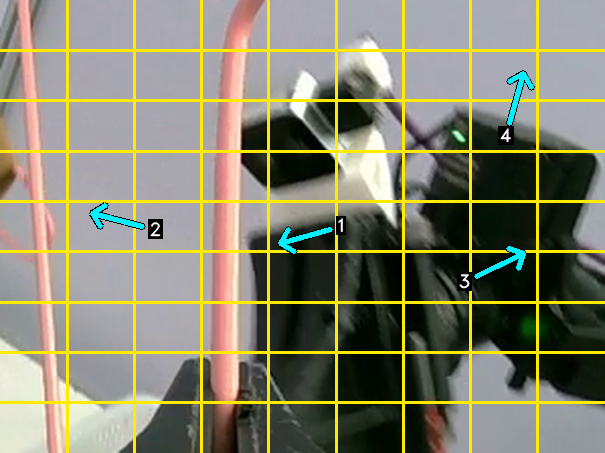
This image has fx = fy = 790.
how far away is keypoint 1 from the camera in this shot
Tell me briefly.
I'd say 0.313 m.
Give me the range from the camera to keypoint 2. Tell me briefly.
0.967 m from the camera.
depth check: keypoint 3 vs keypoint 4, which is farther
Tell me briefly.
Keypoint 4 is the farther one.
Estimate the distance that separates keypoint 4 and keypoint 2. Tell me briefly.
About 0.521 m apart.
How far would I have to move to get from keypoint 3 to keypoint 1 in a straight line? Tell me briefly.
Somewhere around 0.124 m.
